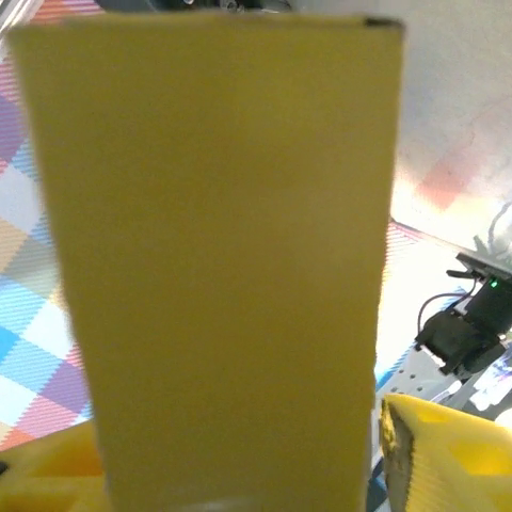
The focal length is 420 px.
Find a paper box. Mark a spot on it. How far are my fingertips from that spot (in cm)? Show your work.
Where the fingertips would meet: at (283, 415), depth: about 9.3 cm
Paper box: at (218, 245), depth: about 5.3 cm
Forward = object depth - fingertip depth = 5.3 - 9.3 = -4.0 cm
Right of the fingertips: about -0.9 cm
Down from the fingertips: about -3.7 cm
Total distance = sqrt(forward^2 + right^2 + down^2) = sqrt((-4.0)^2 + (-0.9)^2 + (-3.7)^2) = 5.5 cm
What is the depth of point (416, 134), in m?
0.34
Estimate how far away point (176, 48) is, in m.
0.04
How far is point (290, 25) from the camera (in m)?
0.05
